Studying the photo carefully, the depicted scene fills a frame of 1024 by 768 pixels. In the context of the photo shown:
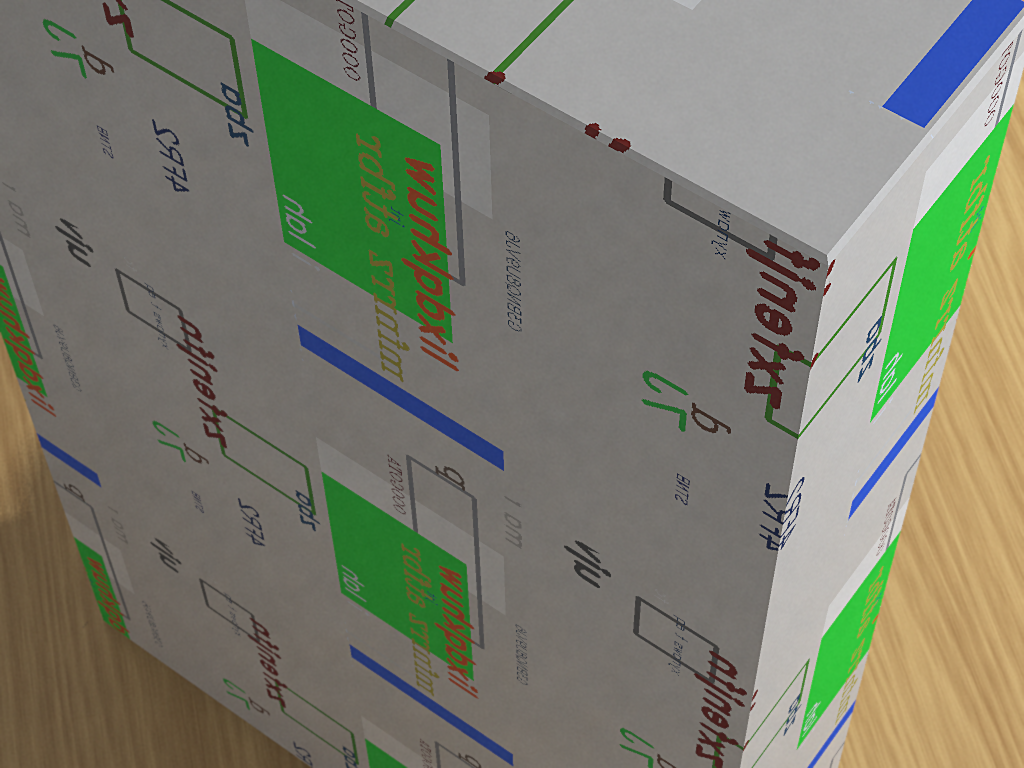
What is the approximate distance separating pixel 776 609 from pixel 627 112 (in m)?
0.101

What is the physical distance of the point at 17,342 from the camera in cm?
47.1

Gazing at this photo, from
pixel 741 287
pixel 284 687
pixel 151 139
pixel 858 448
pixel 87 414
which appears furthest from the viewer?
pixel 284 687

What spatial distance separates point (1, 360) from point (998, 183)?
30.6cm

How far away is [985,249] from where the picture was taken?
0.652 metres

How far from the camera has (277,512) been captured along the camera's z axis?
446 mm

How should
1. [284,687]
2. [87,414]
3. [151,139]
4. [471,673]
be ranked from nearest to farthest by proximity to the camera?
[151,139] < [471,673] < [87,414] < [284,687]

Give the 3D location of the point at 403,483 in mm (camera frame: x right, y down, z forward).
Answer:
(-20, 18, 395)

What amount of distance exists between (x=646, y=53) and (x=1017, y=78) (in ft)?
0.179

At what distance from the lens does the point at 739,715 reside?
37.5 cm

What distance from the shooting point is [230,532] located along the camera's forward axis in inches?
18.57

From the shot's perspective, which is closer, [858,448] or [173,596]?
[858,448]

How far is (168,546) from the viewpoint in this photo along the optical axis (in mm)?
505

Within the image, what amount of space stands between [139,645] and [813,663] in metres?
0.238

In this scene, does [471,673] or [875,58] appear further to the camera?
[471,673]

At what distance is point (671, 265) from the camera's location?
290 mm

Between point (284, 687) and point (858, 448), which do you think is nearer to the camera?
point (858, 448)

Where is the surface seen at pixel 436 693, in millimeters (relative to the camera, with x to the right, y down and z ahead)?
(-16, 66, 462)

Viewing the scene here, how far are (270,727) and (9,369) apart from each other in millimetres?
146

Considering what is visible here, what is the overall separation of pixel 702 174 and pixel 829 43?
2.9 cm

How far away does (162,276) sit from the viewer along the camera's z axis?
39.8 cm

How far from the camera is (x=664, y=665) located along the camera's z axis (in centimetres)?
38.0

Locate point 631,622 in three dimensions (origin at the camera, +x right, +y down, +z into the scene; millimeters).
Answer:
(21, 41, 376)
